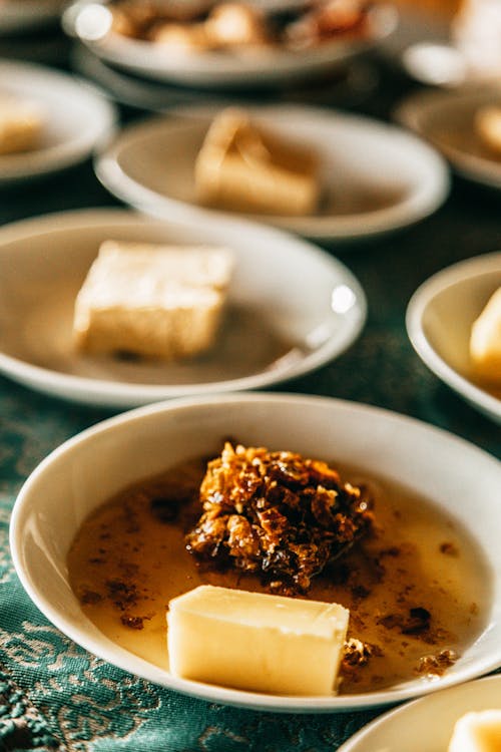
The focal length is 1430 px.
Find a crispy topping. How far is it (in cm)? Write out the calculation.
Position in the image: (277, 515)
Endpoints: (202, 507), (371, 525)
Span in pixels = √((371 − 202)² + (525 − 507)²) = 170 px
Actual span ≈ 4.6 cm
Depth = focal length × actual span ÷ span in pixels = 1430 × 4.6 ÷ 170 = 38.7 cm
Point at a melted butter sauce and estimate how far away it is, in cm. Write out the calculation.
Position in the image: (363, 580)
Endpoints: (68, 555), (489, 592)
Span in pixels = √((489 − 68)² + (592 − 555)²) = 423 px
Actual span ≈ 11.5 cm
Depth = focal length × actual span ÷ span in pixels = 1430 × 11.5 ÷ 423 = 38.9 cm
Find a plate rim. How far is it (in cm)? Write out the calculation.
Position in the image: (296, 225)
Endpoints: (94, 161), (446, 192)
Span in pixels = √((446 − 94)² + (192 − 161)²) = 353 px
Actual span ≈ 14.8 cm
Depth = focal length × actual span ÷ span in pixels = 1430 × 14.8 ÷ 353 = 60.0 cm
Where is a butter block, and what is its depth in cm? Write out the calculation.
Position in the image: (256, 640)
Endpoints: (167, 630), (342, 652)
Span in pixels = √((342 − 167)² + (652 − 630)²) = 176 px
Actual span ≈ 4.2 cm
Depth = focal length × actual span ÷ span in pixels = 1430 × 4.2 ÷ 176 = 34.1 cm
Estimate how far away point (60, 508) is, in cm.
39.1
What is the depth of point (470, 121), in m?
0.734
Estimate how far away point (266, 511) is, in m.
0.388
